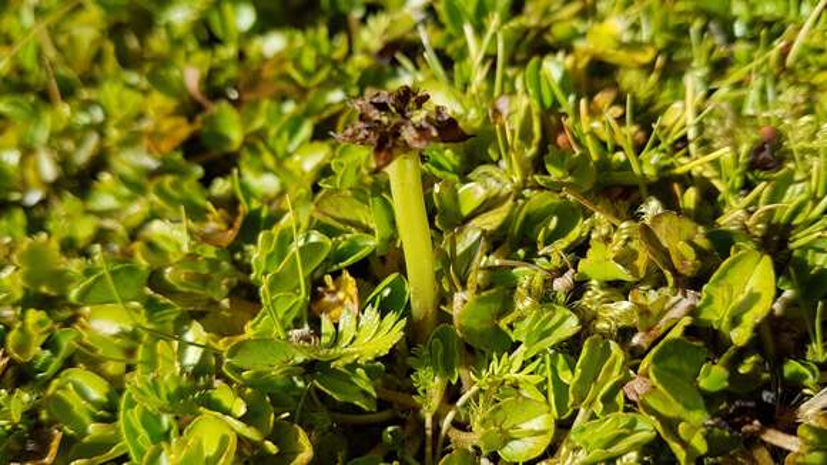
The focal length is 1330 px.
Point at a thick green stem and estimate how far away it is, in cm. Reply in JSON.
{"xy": [415, 240], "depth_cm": 14.4}
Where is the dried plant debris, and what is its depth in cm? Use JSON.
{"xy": [399, 124], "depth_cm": 13.2}
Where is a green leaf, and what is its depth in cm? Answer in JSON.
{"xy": [739, 295], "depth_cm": 14.1}
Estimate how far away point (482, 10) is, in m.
0.180
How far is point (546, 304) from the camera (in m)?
0.143
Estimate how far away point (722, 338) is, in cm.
14.5
